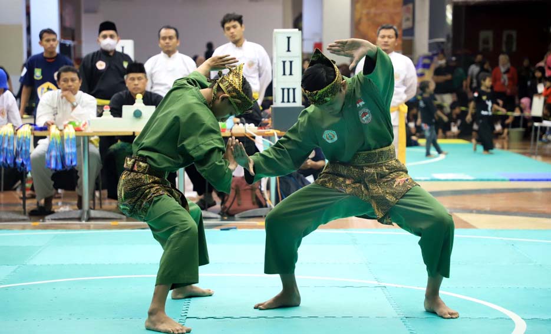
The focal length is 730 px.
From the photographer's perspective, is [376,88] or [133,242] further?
[133,242]

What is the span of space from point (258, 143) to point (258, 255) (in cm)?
182

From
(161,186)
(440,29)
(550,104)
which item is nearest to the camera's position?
(161,186)

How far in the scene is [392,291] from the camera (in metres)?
4.29

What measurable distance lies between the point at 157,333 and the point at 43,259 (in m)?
1.98

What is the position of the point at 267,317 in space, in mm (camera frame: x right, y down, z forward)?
(-40, 785, 3816)

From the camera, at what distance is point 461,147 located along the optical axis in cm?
1377

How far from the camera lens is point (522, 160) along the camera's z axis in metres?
11.5

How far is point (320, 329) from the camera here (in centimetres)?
361

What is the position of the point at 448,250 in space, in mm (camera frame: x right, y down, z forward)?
(888, 427, 3750)

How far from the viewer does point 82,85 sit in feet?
26.4

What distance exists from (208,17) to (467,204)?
602 inches

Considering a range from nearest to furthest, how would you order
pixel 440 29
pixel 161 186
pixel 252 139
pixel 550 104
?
pixel 161 186 < pixel 252 139 < pixel 550 104 < pixel 440 29

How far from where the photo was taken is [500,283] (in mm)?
4508

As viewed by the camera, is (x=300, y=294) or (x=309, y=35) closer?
(x=300, y=294)

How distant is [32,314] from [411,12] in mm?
14492

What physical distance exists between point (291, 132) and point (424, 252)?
3.16 feet

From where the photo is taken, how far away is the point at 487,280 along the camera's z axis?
459cm

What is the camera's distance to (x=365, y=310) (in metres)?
3.93

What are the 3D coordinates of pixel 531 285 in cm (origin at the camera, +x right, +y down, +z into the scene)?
(157, 72, 448)

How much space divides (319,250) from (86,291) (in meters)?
1.85

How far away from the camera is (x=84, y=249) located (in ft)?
18.1
